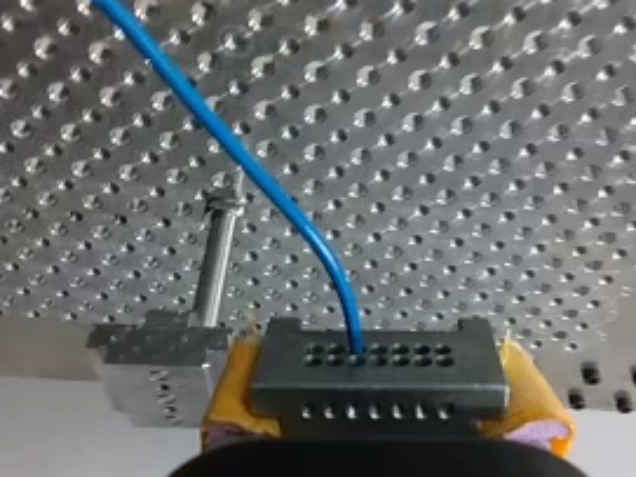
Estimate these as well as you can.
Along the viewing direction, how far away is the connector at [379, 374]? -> The camera is 4.4 inches from the connector at [379, 374].
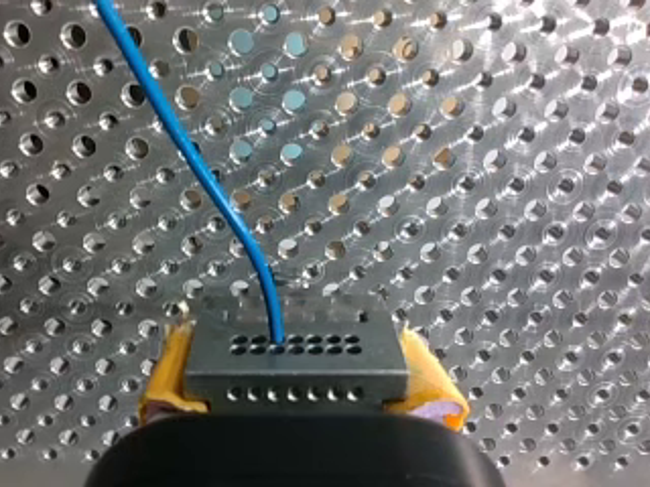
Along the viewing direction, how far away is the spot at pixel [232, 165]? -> The camera is 9.5 inches from the spot at pixel [232, 165].
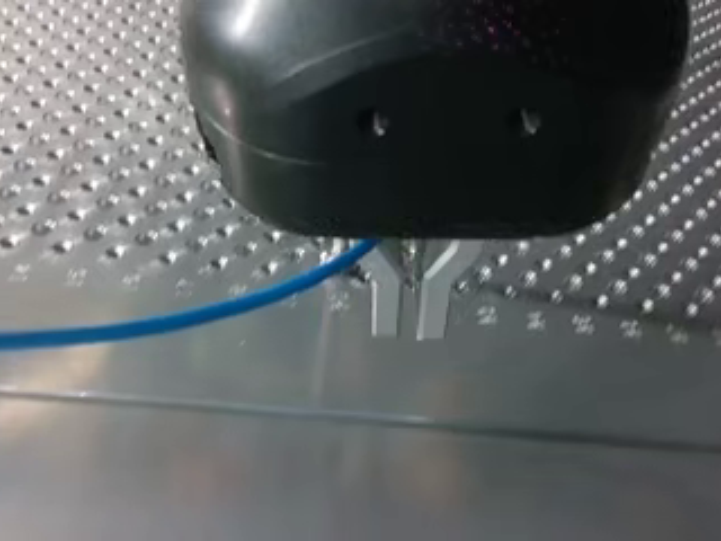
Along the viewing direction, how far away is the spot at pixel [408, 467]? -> The camera is 8.6 inches from the spot at pixel [408, 467].
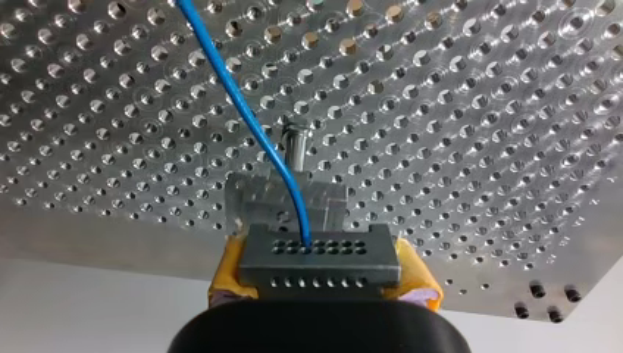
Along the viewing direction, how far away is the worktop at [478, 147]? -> The camera is 10.9 inches from the worktop at [478, 147].
